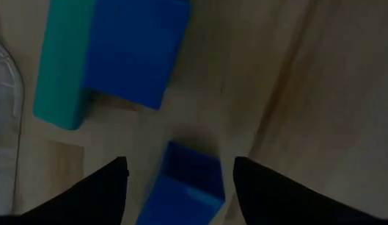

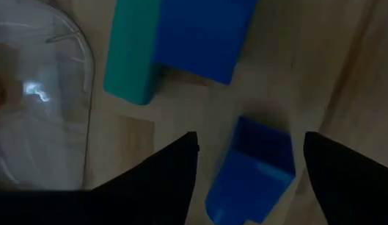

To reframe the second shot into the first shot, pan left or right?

right

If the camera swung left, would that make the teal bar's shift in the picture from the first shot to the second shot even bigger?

yes

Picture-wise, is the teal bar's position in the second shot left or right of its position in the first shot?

right

